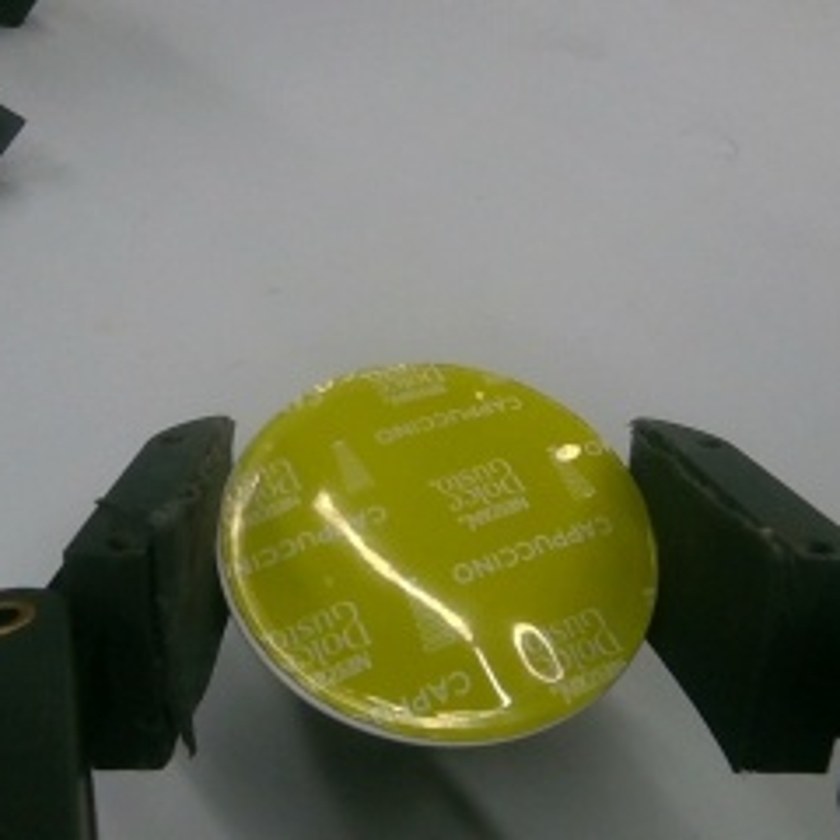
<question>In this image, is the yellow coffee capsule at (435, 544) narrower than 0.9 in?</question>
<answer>no</answer>
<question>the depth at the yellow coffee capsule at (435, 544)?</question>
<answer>7.6 cm.</answer>
